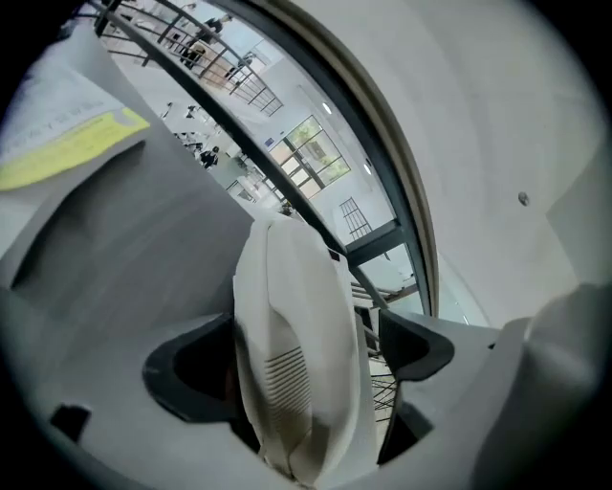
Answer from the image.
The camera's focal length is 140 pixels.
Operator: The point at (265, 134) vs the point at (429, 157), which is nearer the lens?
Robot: point at (429, 157)
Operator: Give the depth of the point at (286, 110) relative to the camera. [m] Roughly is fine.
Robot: 5.6
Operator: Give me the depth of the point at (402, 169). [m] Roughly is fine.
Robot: 0.2
